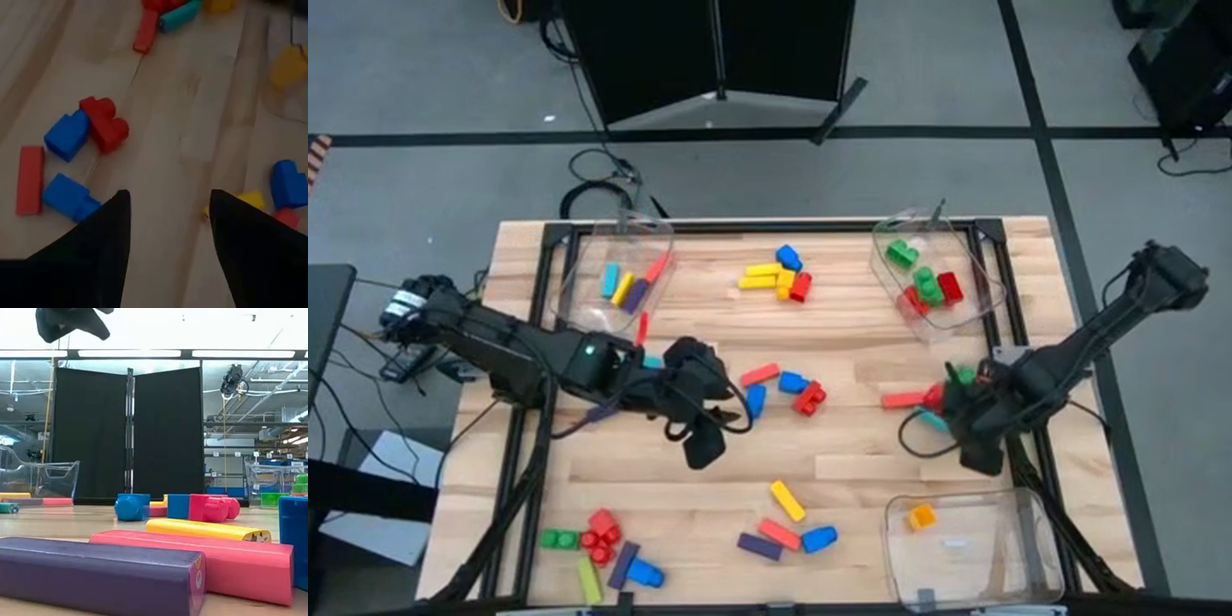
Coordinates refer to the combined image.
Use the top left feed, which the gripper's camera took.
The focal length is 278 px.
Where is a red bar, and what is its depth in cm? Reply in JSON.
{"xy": [29, 178], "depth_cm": 29.7}
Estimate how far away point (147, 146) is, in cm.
35.3
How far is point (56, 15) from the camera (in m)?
0.41
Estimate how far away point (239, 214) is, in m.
0.08
